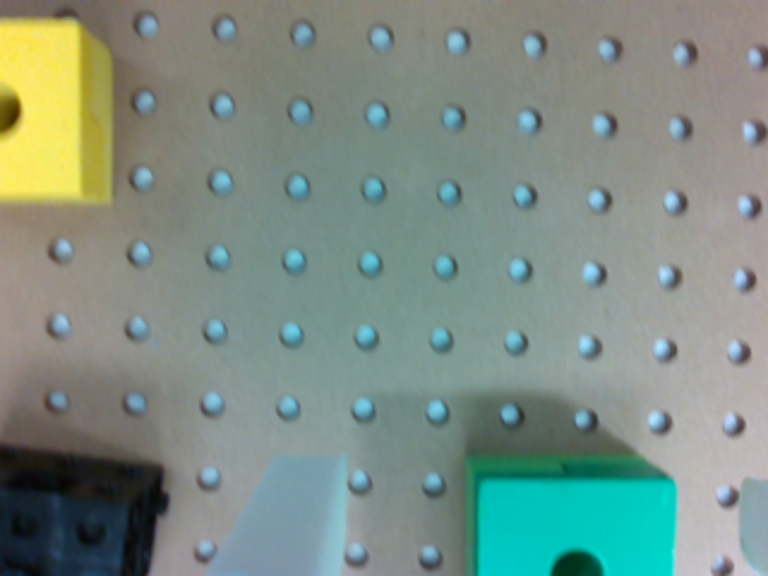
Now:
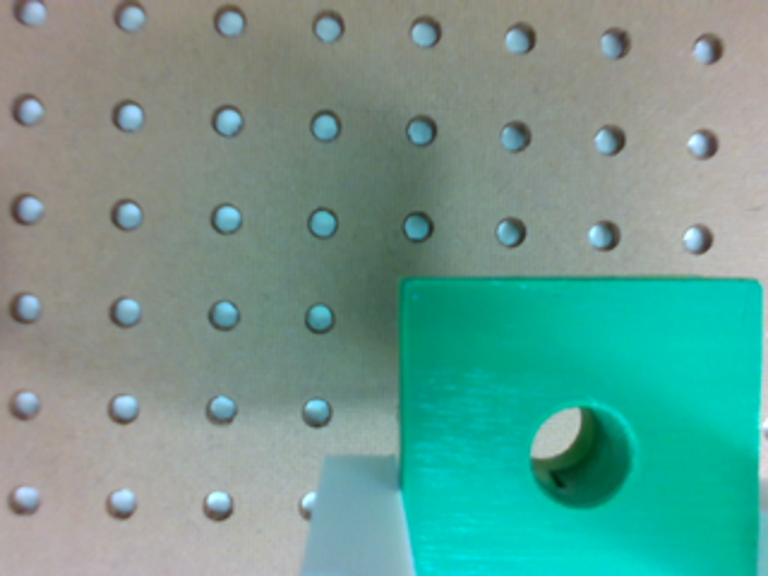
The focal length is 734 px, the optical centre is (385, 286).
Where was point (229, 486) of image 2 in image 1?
out of view
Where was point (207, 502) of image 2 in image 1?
out of view
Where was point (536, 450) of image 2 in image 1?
on the gripper
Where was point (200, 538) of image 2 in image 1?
out of view
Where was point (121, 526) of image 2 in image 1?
out of view
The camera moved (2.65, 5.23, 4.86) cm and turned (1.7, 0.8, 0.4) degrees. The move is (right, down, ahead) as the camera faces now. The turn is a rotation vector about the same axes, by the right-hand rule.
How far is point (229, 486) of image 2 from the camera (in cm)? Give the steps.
Match in image 1: out of view, so can't triangulate
Estimated depth ≈ 19.4 cm
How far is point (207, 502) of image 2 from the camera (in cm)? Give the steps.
Match in image 1: out of view, so can't triangulate
Estimated depth ≈ 19.5 cm
